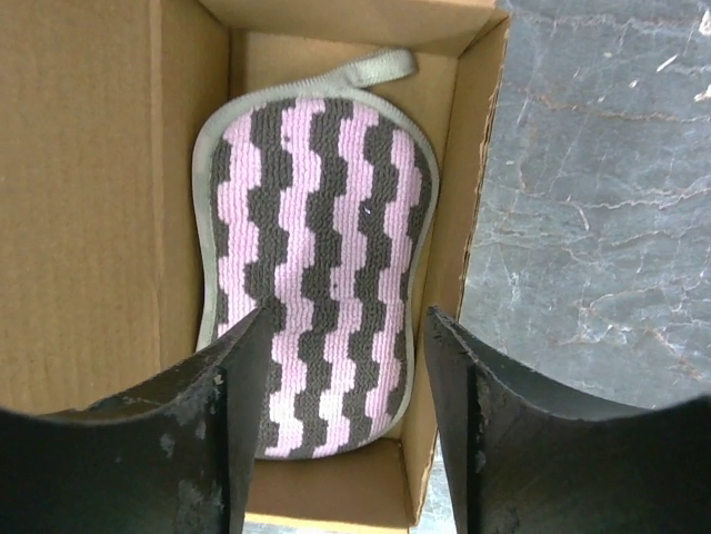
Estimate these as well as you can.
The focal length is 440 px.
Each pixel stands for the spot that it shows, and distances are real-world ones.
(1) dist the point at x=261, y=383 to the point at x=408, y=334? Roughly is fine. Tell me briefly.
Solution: Just about 0.07 meters.
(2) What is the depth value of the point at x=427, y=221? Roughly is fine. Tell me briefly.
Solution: About 0.16 meters.
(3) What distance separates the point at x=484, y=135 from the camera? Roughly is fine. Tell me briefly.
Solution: 0.12 meters or so.
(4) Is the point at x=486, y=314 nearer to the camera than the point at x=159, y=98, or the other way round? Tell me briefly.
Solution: The point at x=159, y=98, by the look of it.
